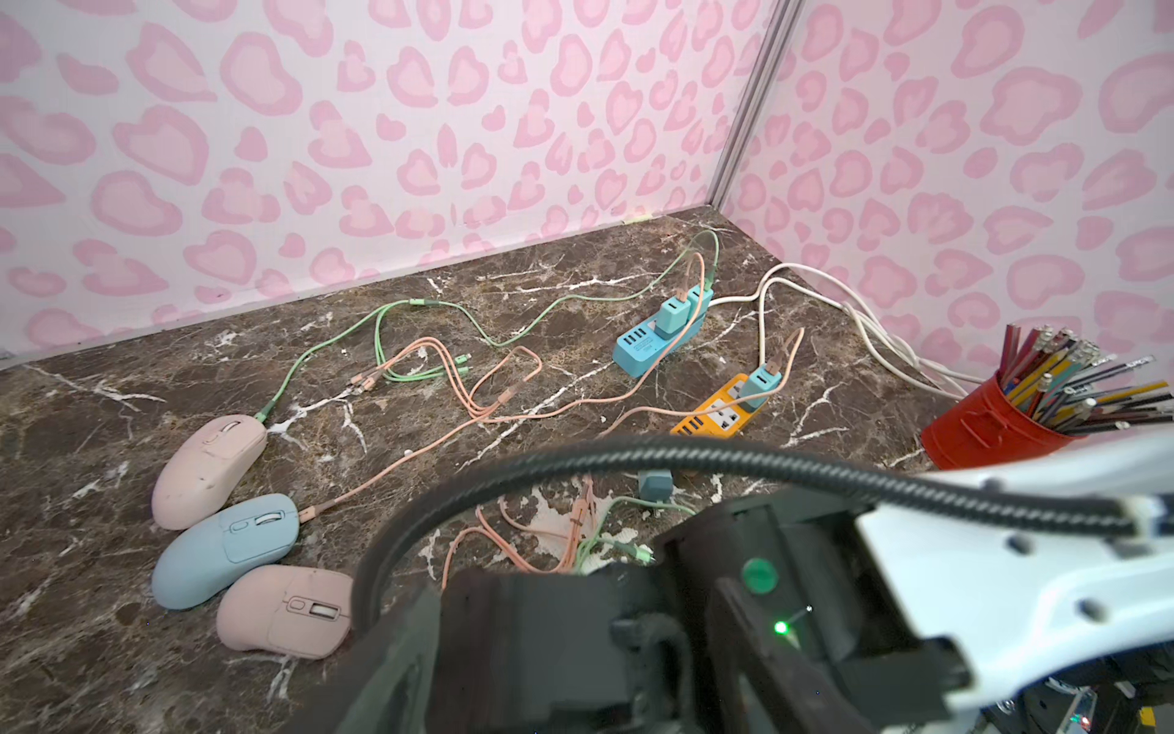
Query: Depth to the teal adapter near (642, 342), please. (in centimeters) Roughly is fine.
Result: 56 centimetres
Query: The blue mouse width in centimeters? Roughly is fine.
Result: 6 centimetres
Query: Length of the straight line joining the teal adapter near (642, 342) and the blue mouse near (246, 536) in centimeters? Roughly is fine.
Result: 46 centimetres
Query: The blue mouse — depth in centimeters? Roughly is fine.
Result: 36 centimetres
